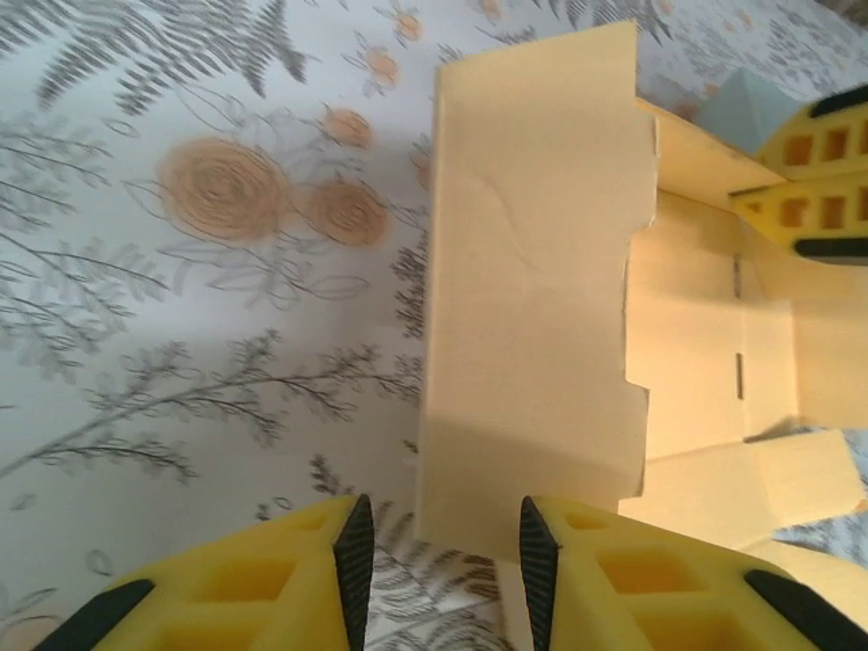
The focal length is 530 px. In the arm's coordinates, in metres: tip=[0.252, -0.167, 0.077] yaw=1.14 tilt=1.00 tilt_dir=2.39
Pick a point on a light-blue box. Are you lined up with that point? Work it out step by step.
Light-blue box: at (749, 107)
Spot straight below the gripper: (408, 530)
Offset right in the picture ≈ 0.192 m
Offset up in the picture ≈ 0.219 m
Picture right, in the arm's axes = (cos(yaw), sin(yaw)) = (cos(1.14), sin(1.14)) = (0.418, 0.909)
Picture up, in the arm's axes = (-sin(yaw), cos(yaw)) = (-0.909, 0.418)
Move = offset right · picture right + offset up · picture up = 0.192 · (0.418, 0.909) + 0.219 · (-0.909, 0.418) = (-0.119, 0.266) m
Target = tip + move = (0.252, -0.167) + (-0.119, 0.266) = (0.133, 0.099) m
Length of the move = √((-0.119)² + 0.266²) = 0.291 m
Lined up (within 0.02 m)? 0.291 ≥ 0.02, so no
